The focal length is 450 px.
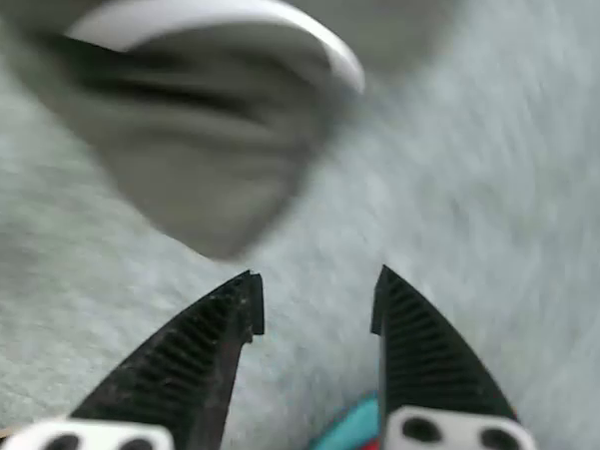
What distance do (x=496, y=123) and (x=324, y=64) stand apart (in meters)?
0.08

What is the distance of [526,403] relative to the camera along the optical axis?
267 mm

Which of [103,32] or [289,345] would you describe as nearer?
[103,32]

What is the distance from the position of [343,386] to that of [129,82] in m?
0.19

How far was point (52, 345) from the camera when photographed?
0.797 ft

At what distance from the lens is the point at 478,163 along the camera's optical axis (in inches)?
8.31

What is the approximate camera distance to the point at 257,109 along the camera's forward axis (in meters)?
0.20

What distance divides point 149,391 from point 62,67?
0.528 ft

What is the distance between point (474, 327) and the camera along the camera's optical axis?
0.812ft

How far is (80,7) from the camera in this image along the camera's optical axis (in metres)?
0.18

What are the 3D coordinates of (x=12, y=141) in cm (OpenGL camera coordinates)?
(-13.0, 3.8, -20.2)

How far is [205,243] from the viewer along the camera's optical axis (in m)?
0.22

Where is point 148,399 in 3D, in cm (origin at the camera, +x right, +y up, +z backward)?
(-2.9, -3.3, -8.6)

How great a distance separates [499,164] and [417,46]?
6.7 centimetres

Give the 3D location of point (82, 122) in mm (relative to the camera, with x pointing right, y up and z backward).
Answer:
(-97, 46, -200)

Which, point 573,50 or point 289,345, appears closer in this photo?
point 573,50

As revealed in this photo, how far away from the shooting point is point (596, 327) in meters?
0.25

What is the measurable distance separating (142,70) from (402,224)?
0.451 ft

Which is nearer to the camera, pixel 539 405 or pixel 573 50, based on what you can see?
pixel 573 50

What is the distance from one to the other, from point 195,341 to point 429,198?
14.7cm

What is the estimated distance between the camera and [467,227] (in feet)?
0.73
